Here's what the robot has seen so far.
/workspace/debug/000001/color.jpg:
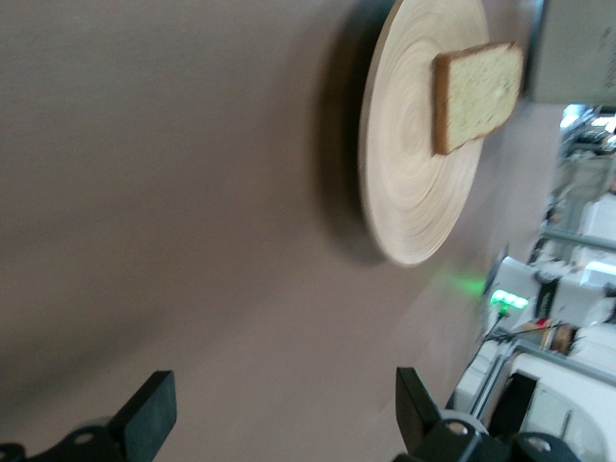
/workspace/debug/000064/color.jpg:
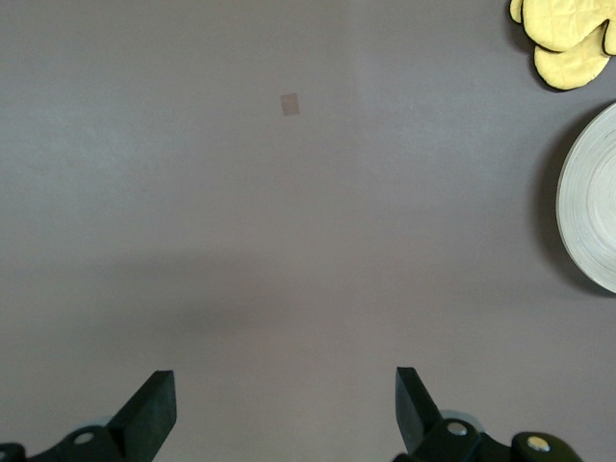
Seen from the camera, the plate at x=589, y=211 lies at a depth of 52.3 cm.
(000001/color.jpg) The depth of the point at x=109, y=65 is 17.9 cm.
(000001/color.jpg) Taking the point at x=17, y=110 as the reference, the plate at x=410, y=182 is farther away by 26.0 cm.
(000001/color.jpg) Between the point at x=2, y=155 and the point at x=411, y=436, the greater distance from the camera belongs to the point at x=2, y=155.
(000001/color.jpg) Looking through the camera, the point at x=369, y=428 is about 55.1 cm away.
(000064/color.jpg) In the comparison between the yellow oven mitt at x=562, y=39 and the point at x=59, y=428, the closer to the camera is the yellow oven mitt at x=562, y=39.
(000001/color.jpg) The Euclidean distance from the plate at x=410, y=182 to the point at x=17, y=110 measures 35.0 cm.
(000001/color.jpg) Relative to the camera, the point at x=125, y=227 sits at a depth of 20.3 cm.
